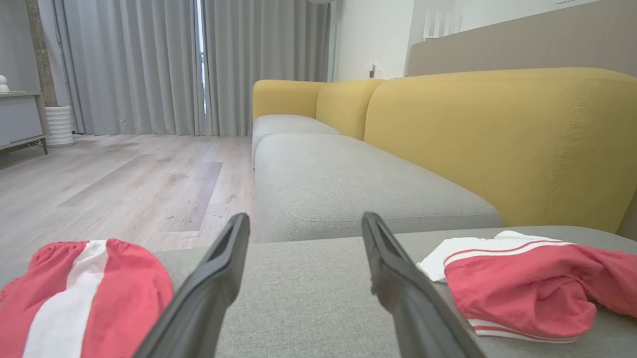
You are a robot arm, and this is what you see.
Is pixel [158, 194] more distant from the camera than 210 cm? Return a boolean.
False
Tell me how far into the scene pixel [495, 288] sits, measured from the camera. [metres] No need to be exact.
Around 0.25 m.
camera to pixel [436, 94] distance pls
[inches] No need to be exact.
Around 42 in.
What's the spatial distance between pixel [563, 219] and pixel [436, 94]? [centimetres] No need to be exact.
Around 59 cm.
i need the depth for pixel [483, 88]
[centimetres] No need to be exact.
Around 87 cm.
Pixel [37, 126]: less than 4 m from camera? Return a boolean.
True
